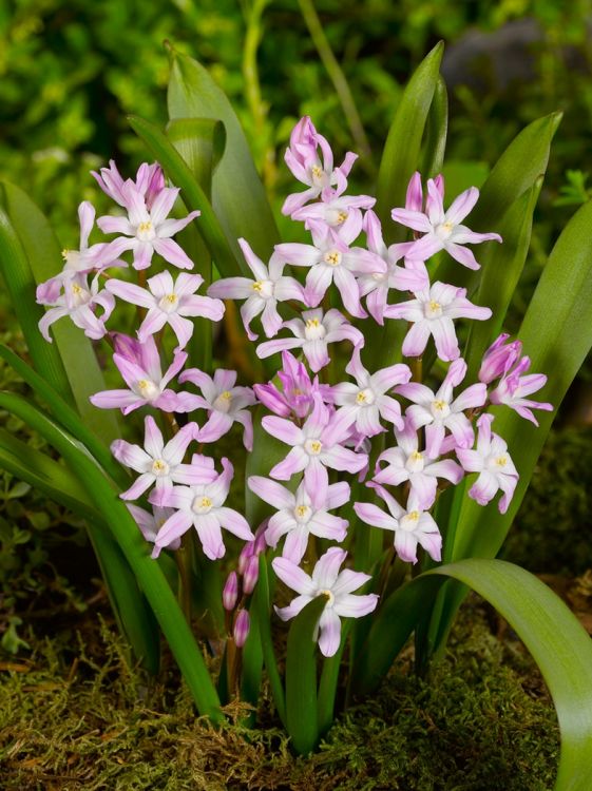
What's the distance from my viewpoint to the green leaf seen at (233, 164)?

Roughly 0.477 m.

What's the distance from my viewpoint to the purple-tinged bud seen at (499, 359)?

Roughly 0.427 m.

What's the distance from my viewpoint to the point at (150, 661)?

Roughly 0.503 m.

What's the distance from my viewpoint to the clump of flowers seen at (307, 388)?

Roughly 0.412 m.

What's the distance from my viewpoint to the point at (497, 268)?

Roughly 0.463 m.

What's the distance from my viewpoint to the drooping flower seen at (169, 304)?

Roughly 0.416 m.

